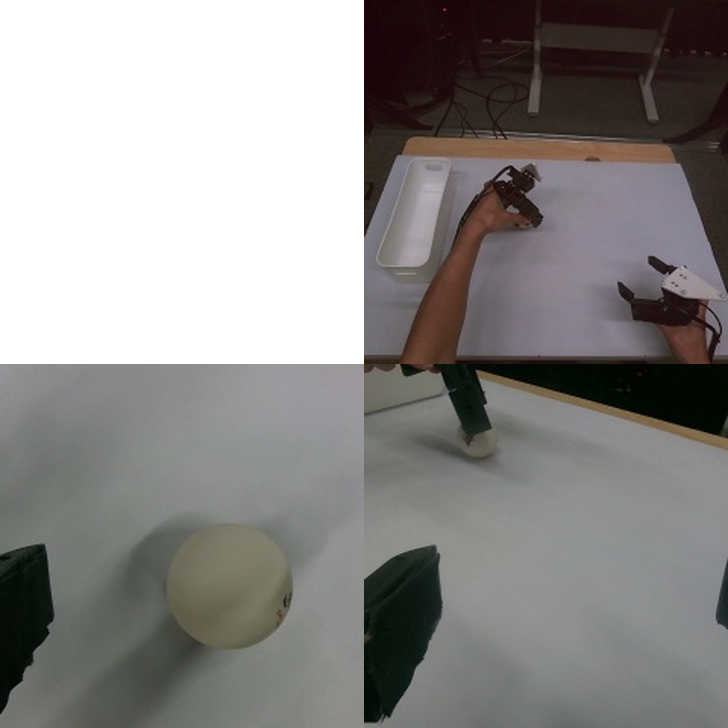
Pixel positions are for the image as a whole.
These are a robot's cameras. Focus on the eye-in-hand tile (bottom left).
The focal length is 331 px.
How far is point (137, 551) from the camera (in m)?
0.125
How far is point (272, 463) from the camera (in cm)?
12.7
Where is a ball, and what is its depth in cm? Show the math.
Pixel: (229, 586)
Edge pixels: (166, 586), (291, 586)
Size in pixels = 291 - 166 = 125 px
Actual size ≈ 3.6 cm
Depth = focal length × actual size / size in pixels = 331 × 3.6 / 125 = 9.5 cm
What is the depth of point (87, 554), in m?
0.123
